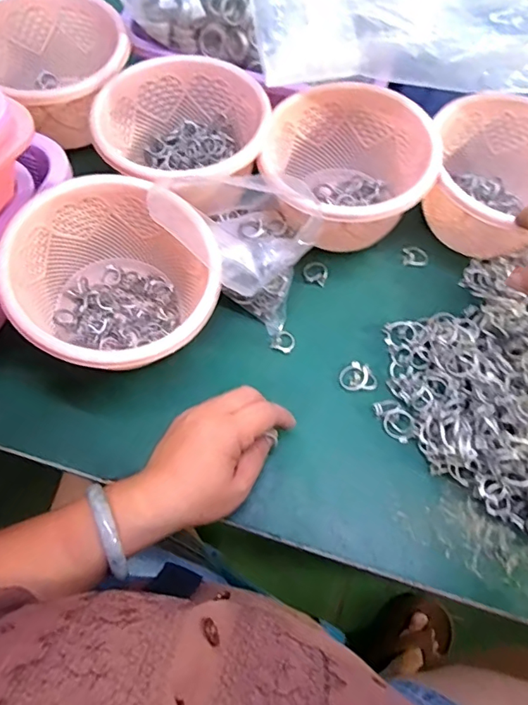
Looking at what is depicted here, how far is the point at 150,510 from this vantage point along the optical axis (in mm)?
322

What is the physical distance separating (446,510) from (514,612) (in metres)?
0.080

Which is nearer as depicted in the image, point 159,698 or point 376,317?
point 159,698

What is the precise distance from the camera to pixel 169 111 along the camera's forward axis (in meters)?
0.476

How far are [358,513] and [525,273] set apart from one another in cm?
21.2

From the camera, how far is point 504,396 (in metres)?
0.380

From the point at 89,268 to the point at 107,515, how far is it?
215 mm

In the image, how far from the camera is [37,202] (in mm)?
348

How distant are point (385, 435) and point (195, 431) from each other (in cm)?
15.9

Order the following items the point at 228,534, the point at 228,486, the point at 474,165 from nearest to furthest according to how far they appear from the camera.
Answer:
the point at 228,486
the point at 474,165
the point at 228,534

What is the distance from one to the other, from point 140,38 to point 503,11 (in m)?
0.323

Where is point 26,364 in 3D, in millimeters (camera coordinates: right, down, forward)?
(-193, 10, 397)

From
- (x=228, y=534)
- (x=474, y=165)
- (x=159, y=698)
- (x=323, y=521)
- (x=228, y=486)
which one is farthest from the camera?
(x=228, y=534)

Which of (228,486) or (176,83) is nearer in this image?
(228,486)

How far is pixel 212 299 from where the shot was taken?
0.348 meters

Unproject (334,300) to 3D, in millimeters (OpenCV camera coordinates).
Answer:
(65, -48, 447)

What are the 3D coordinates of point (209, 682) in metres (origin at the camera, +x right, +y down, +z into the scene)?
(-0.024, 0.144, 0.214)

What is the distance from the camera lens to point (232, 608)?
0.853 ft

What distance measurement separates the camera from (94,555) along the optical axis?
0.313 m

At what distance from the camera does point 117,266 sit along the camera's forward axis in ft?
1.419

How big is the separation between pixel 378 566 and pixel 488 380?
165mm

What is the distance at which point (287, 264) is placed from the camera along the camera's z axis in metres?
0.426
